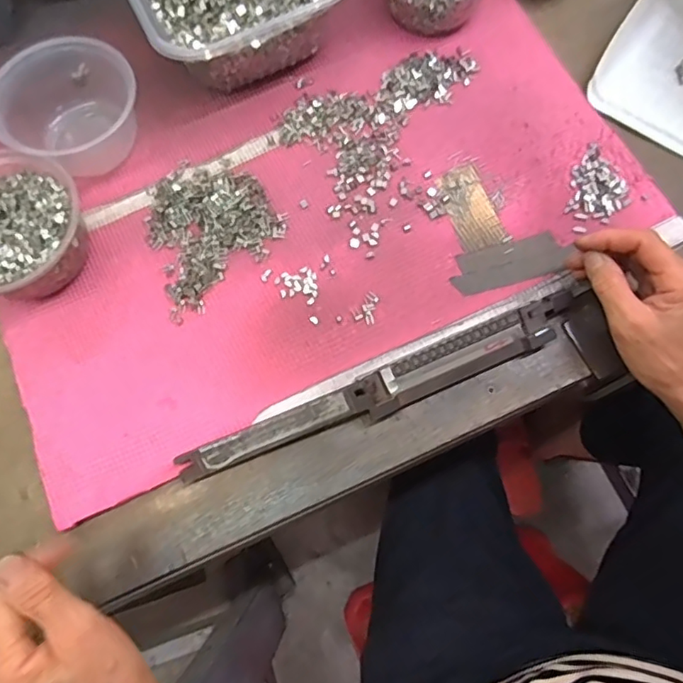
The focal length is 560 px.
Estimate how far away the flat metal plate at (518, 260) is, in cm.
44.3
